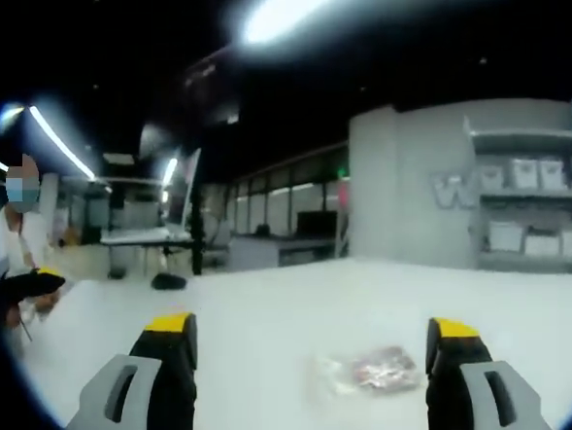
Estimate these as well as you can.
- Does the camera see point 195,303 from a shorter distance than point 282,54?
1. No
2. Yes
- 2.
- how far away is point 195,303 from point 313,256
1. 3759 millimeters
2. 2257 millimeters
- 2.
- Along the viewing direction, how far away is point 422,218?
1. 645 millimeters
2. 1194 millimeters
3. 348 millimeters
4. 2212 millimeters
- 4.
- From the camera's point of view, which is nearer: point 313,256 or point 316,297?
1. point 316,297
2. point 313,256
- 1.
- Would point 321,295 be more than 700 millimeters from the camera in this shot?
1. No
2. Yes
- 1.
